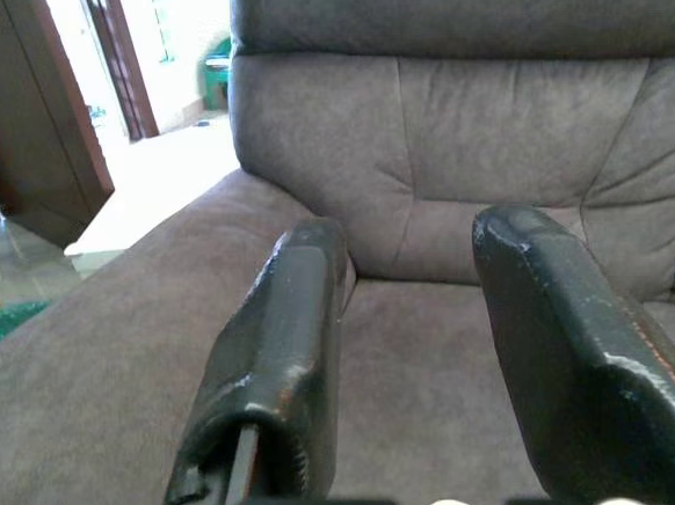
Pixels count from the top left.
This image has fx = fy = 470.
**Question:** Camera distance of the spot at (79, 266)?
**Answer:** The depth is 1005 mm.

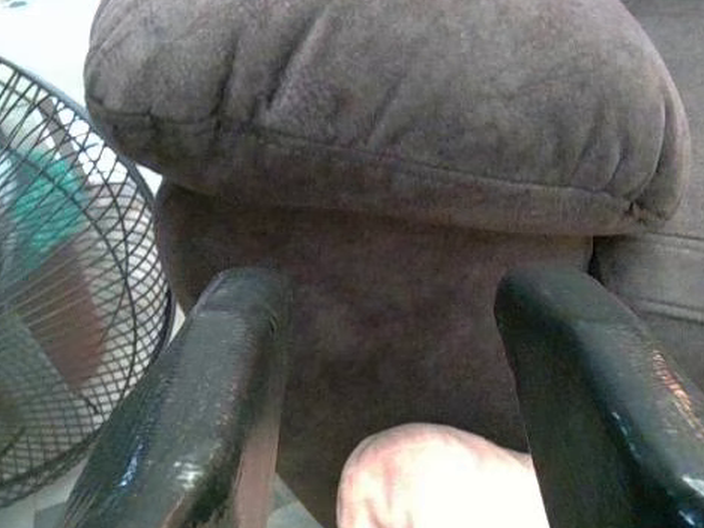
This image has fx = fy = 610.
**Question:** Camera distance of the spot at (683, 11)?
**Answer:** The depth is 435 mm.

